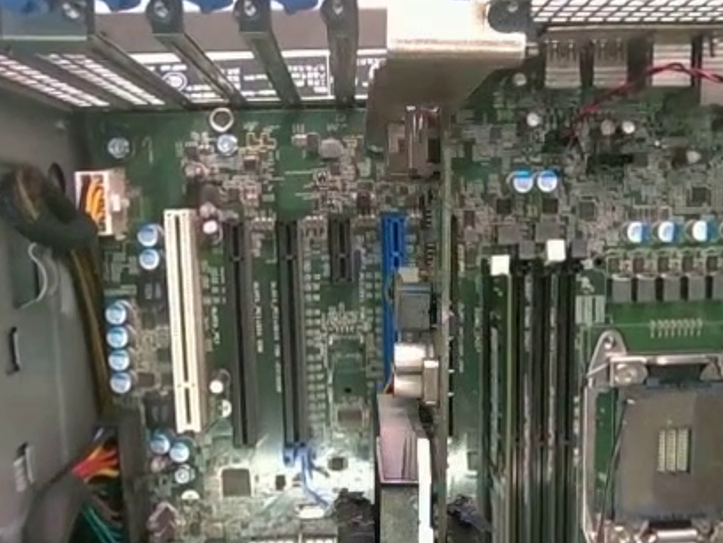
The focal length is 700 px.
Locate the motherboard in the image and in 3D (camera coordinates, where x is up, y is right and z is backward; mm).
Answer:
(343, 175), at (37, -7, -275)

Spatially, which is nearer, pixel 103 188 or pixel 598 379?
pixel 103 188

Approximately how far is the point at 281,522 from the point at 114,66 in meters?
0.19

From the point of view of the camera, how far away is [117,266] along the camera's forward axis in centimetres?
27.6

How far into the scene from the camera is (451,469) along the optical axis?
0.28 meters

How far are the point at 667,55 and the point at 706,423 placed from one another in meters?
0.15

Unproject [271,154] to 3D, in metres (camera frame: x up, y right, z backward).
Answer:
(0.045, -0.035, -0.275)

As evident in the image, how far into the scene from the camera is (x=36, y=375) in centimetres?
23.4

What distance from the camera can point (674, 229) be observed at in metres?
0.27

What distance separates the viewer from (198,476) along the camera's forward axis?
0.28m

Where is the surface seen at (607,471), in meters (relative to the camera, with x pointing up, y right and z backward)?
(-0.084, 0.103, -0.284)

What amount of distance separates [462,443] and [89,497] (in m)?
0.14

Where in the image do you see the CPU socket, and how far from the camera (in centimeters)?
(672, 448), 28.4 centimeters

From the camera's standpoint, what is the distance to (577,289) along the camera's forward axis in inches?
11.00

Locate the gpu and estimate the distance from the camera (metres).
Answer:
[410, 513], 0.128 metres

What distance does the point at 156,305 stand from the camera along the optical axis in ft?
0.91

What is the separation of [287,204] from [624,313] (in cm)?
14.3

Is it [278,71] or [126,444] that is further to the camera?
[126,444]

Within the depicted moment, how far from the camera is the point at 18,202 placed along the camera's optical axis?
21.1 centimetres

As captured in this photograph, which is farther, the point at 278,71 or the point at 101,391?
the point at 101,391
